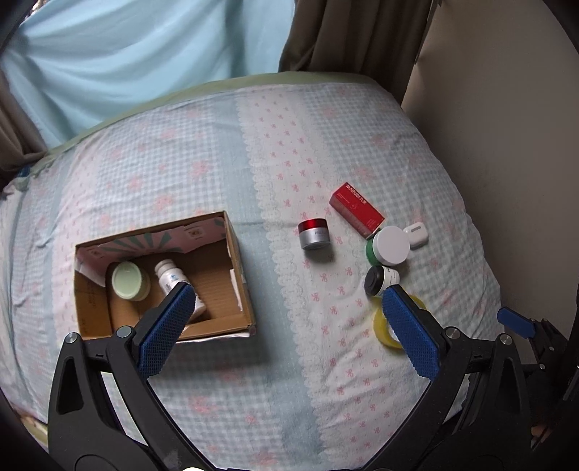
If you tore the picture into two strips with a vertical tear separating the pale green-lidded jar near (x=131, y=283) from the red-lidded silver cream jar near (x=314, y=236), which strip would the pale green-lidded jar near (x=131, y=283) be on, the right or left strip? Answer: left
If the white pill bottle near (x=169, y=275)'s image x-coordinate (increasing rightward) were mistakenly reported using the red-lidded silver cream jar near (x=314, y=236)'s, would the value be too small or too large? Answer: too large
